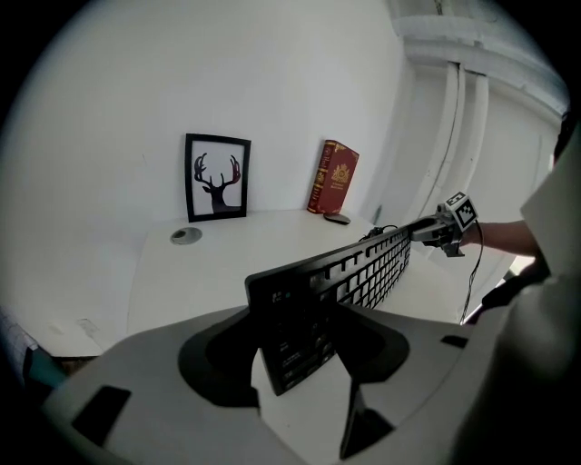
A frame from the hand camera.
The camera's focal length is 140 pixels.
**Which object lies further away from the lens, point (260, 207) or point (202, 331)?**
Point (260, 207).

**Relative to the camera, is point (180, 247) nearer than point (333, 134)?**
Yes.

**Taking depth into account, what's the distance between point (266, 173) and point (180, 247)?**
~29.6 centimeters.

